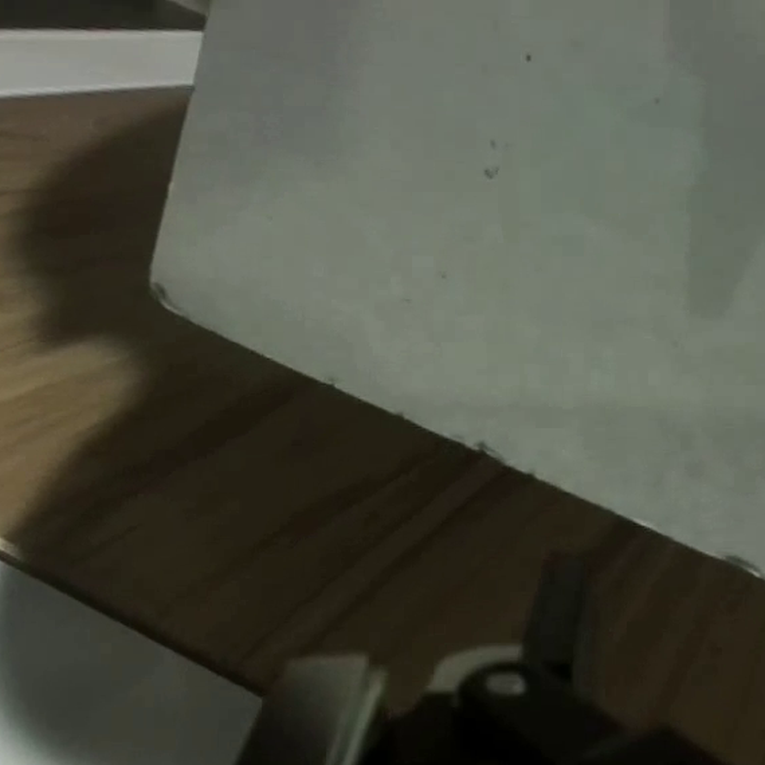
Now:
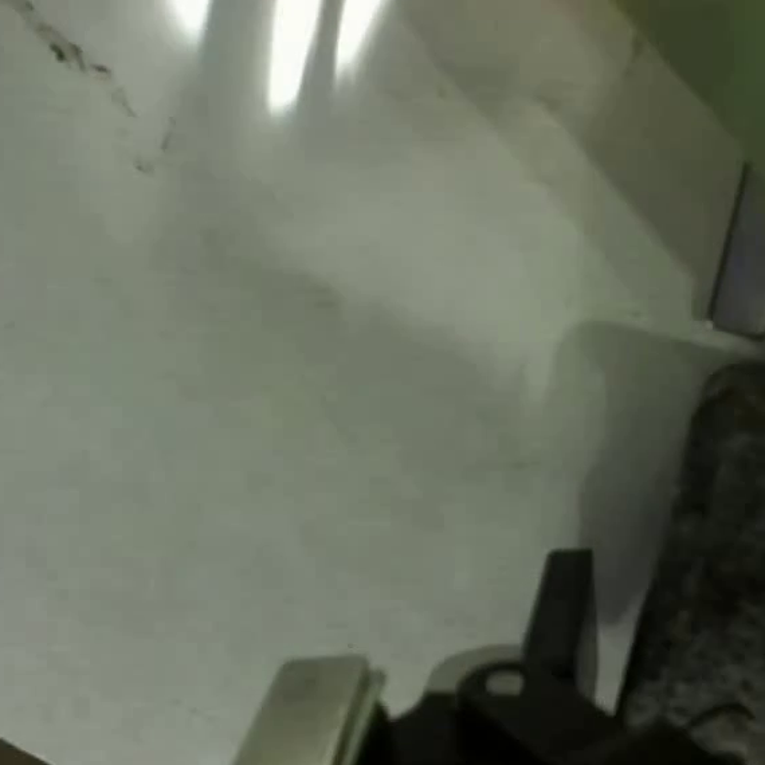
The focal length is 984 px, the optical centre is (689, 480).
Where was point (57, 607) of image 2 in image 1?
[700, 386]
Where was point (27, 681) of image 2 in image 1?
[666, 458]
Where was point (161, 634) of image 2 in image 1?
out of view
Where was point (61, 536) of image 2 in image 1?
[709, 317]
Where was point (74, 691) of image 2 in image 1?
[713, 465]
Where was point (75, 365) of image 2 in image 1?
[739, 152]
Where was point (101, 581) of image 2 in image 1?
[747, 357]
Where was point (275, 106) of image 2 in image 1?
out of view
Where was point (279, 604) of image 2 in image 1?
out of view
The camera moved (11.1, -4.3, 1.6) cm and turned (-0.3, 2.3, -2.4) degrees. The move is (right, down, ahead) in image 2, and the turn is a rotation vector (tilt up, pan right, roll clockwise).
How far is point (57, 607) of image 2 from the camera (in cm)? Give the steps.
In image 1: (700, 386)
Lens distortion: small
With the camera's turn undone = (700, 386) rotated by (0.3, -2.3, 2.4) degrees = (665, 380)
Parallax in x = 665 - 57 = 608 px
Pixels from centre = 665 - 689 = -24 px
Depth = (focal length * move right - pixels from centre * move ahead) / parallax = (984 * 11.1 - (-24) * 1.6) / 608 = (10922.4 - (-38.4)) / 608 = 10960.8 / 608 = 18.0 cm
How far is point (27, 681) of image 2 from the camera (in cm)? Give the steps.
In image 1: (666, 458)
Lens distortion: small
With the camera's turn undone = (666, 458) rotated by (0.3, -2.3, 2.4) degrees = (627, 451)
Parallax in x = 627 - 27 = 600 px
Pixels from centre = 627 - 689 = -62 px
Depth = (focal length * move right - pixels from centre * move ahead) / parallax = (984 * 11.1 - (-62) * 1.6) / 600 = (10922.4 - (-99.2)) / 600 = 11021.6 / 600 = 18.4 cm
